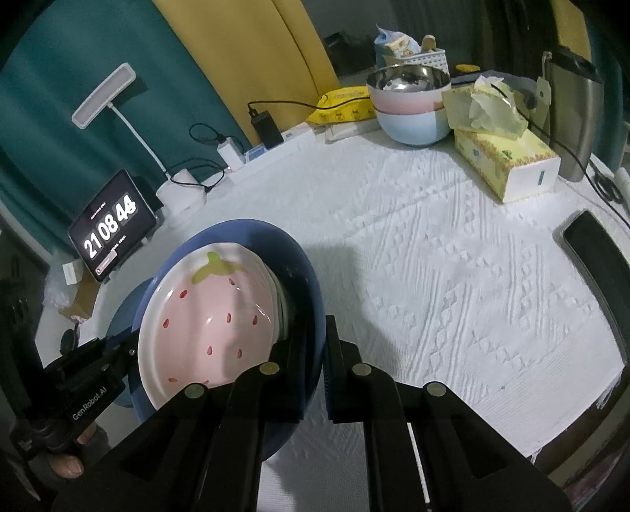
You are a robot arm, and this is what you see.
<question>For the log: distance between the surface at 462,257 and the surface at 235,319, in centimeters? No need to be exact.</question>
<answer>roughly 20 cm</answer>
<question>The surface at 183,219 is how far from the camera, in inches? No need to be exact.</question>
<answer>roughly 18 in</answer>
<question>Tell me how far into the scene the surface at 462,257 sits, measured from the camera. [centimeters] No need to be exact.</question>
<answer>roughly 19 cm</answer>
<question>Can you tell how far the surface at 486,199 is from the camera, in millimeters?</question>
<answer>roughly 215 mm</answer>
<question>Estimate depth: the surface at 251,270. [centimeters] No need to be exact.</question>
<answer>roughly 15 cm</answer>
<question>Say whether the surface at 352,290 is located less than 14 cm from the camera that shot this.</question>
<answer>no</answer>
